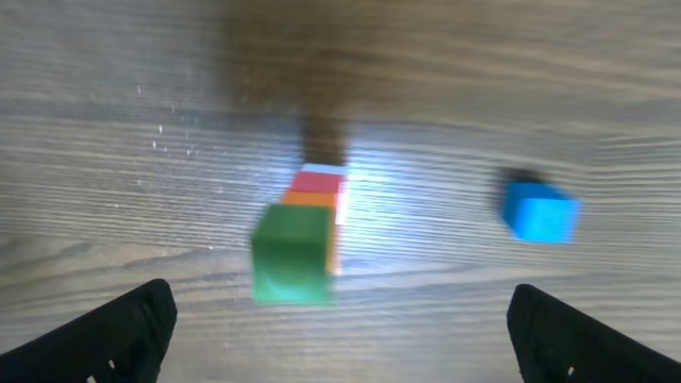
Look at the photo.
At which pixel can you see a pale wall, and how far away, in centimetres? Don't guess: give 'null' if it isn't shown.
null
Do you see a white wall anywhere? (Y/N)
N
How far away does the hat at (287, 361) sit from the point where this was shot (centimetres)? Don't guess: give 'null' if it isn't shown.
null
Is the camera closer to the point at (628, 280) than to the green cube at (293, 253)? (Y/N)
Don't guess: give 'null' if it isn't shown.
N
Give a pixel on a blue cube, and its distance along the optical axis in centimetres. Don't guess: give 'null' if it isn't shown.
(541, 213), 18.6 cm
